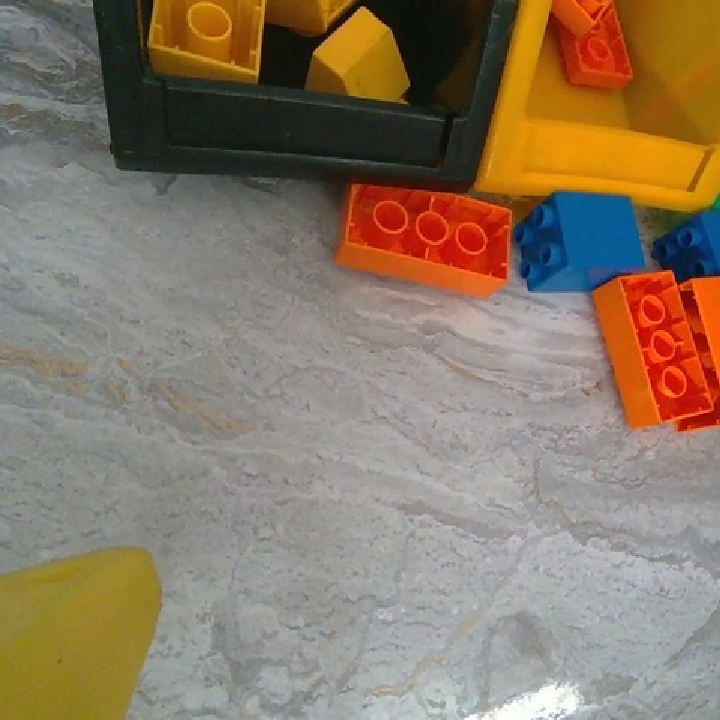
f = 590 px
(1) Is the flat orange-red brick seen at (423,239) or the yellow-orange bin seen at (615,150) located farther from the gripper's fingertips?
[A] the flat orange-red brick
[B] the yellow-orange bin
Solution: [B] the yellow-orange bin
(2) would sliding the black bin seen at (302,135) to the right take it further from the gripper?
[A] No
[B] Yes
Solution: [A] No
(3) Is the blue block seen at (578,239) to the right or left of the gripper in the image?
[A] left
[B] right
Solution: [B] right
(4) Would 30 centimeters of travel straight ahead put the fingertips short of the black bin seen at (302,135)?
[A] Yes
[B] No
Solution: [B] No
